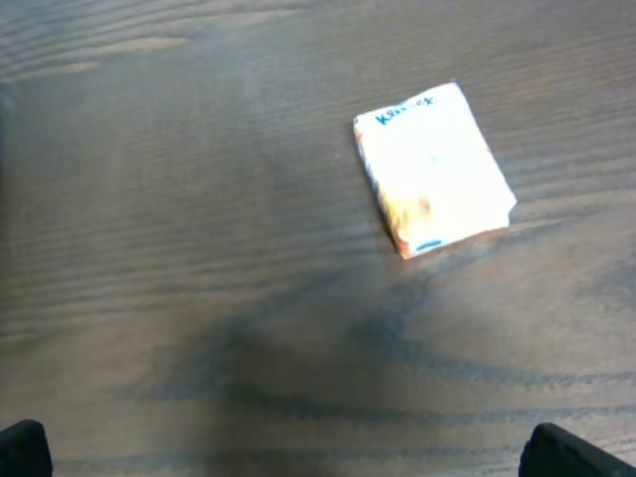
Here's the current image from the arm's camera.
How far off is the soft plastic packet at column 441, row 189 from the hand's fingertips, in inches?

approximately 6.5 inches

